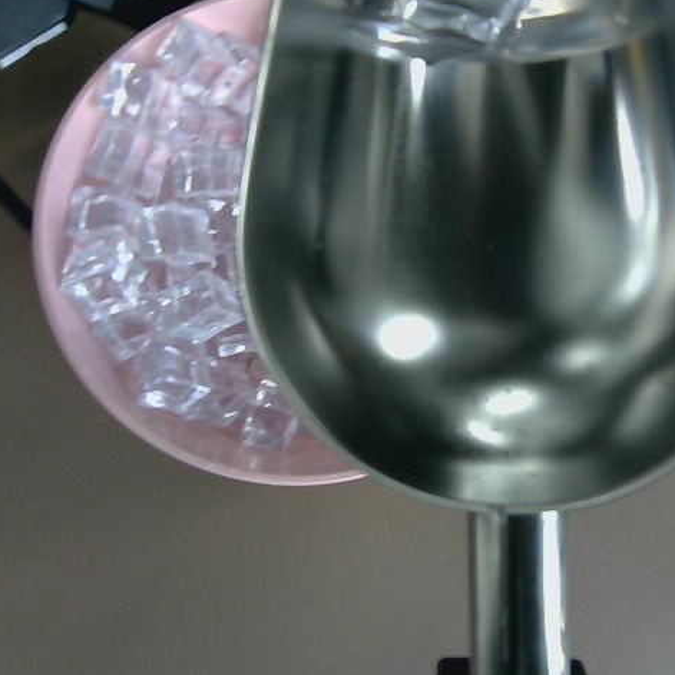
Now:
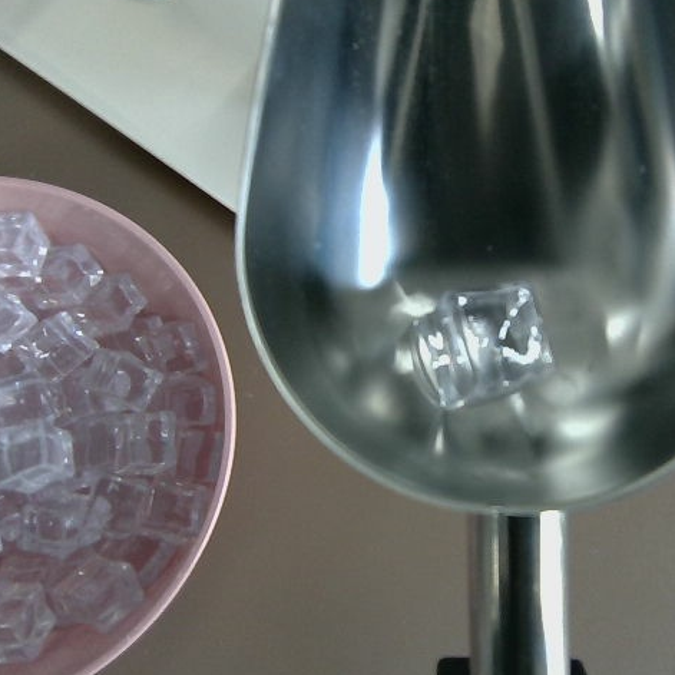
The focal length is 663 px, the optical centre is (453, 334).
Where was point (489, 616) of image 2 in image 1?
on the gripper
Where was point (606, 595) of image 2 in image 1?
out of view
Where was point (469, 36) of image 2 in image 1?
out of view
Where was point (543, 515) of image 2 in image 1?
on the gripper
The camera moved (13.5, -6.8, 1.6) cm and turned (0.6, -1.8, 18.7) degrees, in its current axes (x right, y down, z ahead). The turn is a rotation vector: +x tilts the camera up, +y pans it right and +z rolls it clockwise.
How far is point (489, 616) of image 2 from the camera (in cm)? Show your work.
Match in image 1: it moves with the camera, so can't triangulate
Depth by eye ≈ 10.8 cm
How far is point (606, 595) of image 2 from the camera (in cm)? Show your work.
Match in image 1: out of view, so can't triangulate
Depth by eye ≈ 34.8 cm
